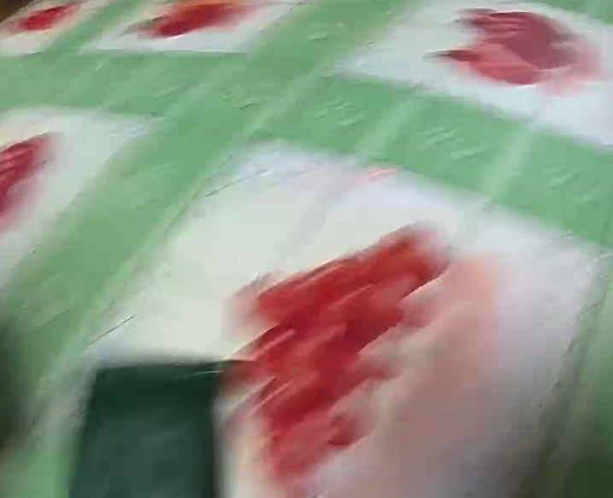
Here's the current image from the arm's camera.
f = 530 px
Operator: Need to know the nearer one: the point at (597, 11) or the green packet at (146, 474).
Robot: The green packet at (146, 474)
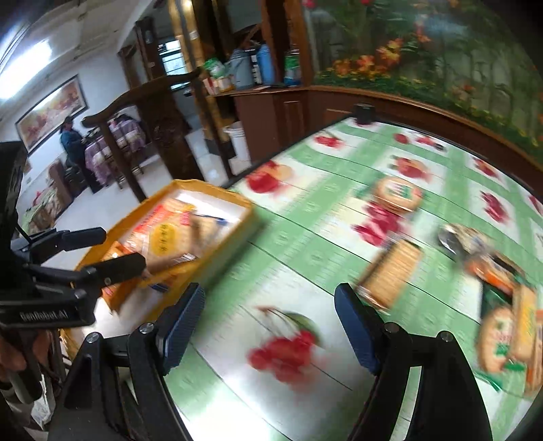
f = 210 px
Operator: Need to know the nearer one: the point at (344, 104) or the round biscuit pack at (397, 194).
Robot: The round biscuit pack at (397, 194)
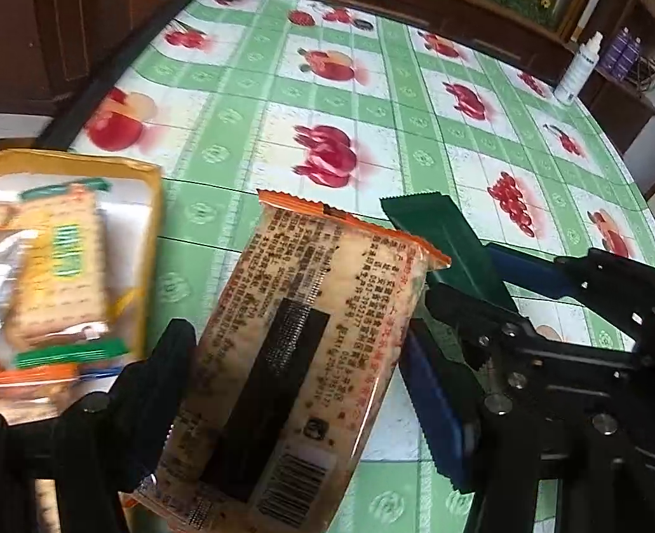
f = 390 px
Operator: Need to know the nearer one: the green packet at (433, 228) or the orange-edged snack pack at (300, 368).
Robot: The orange-edged snack pack
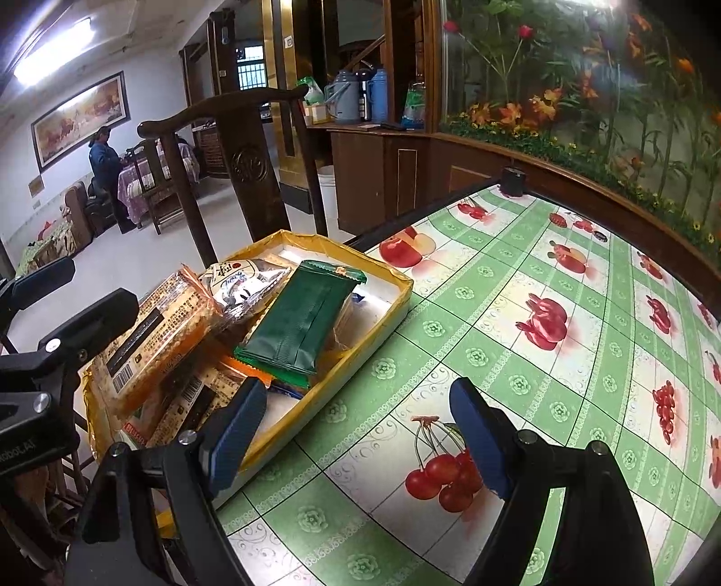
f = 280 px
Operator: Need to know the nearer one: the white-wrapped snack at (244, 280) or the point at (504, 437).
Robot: The point at (504, 437)
